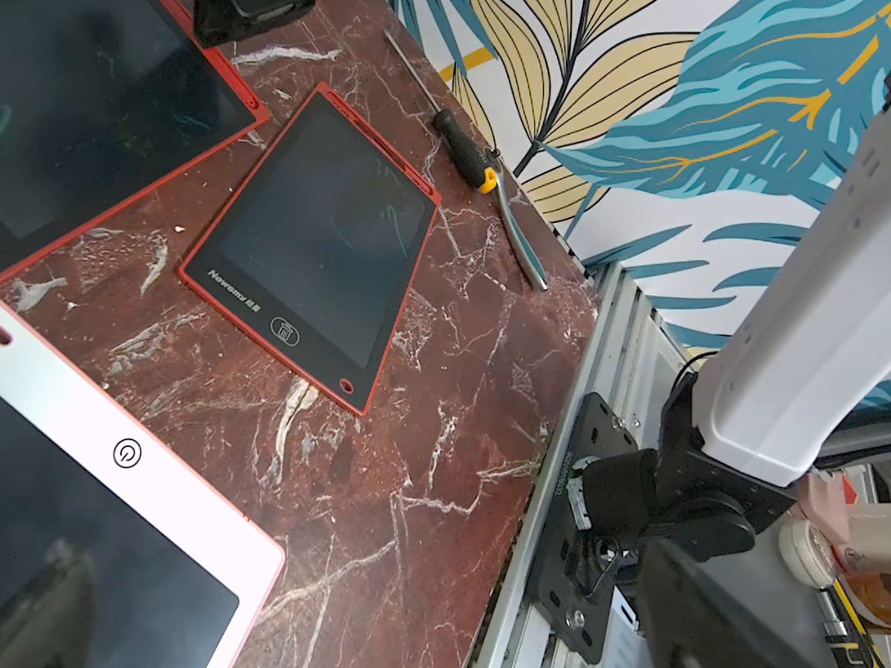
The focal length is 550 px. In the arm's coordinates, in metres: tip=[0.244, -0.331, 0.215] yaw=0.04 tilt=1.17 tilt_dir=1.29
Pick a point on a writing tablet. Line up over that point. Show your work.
Writing tablet: pixel (16, 102)
Going straight down, the gripper lands at: (79, 614)
Offset right in the image ≈ -0.094 m
Offset up in the image ≈ 0.219 m
Image right, in the arm's axes = (cos(yaw), sin(yaw)) = (cos(0.04), sin(0.04)) = (0.999, 0.040)
Image up, in the arm's axes = (-sin(yaw), cos(yaw)) = (-0.040, 0.999)
Move = offset right × image right + offset up × image up = -0.094 × (0.999, 0.040) + 0.219 × (-0.040, 0.999) = (-0.103, 0.215) m
Goal = tip + move = (0.244, -0.331) + (-0.103, 0.215) = (0.141, -0.116) m
Length of the move = √((-0.103)² + 0.215²) = 0.238 m
Lined up before the move (within 0.02 m)? 0.238 ≥ 0.02, so no
